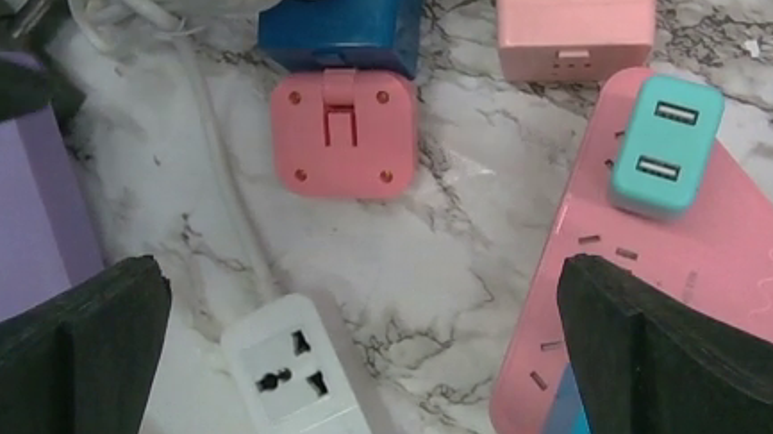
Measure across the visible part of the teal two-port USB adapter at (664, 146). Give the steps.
Physical size ≈ 2.5 cm
Endpoints: (625, 134), (707, 161)
Size in pixels = √((707 - 625)² + (161 - 134)²) = 86 px
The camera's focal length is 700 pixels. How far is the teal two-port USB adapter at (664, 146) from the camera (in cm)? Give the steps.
Depth = focal length · physical size / size in pixels = 700 · 2.5 / 86 = 20.3 cm
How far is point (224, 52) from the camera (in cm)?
35.9
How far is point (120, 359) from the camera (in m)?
0.12
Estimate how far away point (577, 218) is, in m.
0.26
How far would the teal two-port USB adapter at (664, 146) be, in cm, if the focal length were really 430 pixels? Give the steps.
Depth = focal length · physical size / size in pixels = 430 · 2.5 / 86 = 12.5 cm
